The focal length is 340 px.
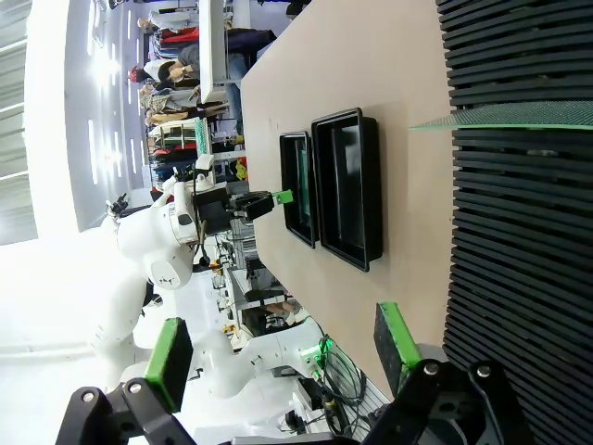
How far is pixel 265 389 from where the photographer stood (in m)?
3.234

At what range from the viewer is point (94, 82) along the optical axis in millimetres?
4342

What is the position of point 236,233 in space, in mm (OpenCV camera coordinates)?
(-457, 18, 2496)

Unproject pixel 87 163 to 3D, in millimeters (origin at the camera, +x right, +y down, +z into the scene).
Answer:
(-2994, -958, 4066)

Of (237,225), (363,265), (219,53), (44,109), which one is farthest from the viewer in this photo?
(44,109)

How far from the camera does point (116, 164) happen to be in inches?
224.92

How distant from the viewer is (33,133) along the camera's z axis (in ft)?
9.893

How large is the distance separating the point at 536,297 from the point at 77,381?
460.9cm

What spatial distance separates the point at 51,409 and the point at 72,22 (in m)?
4.814

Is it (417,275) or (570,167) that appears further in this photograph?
(417,275)

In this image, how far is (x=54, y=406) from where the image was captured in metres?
2.774

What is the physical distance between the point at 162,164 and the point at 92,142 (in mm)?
1731

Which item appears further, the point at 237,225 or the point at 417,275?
the point at 237,225

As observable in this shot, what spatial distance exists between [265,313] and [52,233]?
284.2 cm

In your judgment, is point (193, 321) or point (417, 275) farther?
point (193, 321)

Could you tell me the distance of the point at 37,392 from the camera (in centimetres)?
289.0

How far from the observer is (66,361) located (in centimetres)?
355.9

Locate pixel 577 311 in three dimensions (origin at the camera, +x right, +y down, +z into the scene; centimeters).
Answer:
(17.0, 4.9, 14.8)

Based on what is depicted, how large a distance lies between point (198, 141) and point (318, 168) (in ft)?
7.611

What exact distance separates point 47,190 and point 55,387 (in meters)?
2.445

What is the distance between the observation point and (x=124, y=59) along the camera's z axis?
5.921 metres

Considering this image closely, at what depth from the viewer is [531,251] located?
186 millimetres

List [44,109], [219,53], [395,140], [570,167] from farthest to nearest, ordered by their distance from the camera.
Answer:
[44,109]
[219,53]
[395,140]
[570,167]
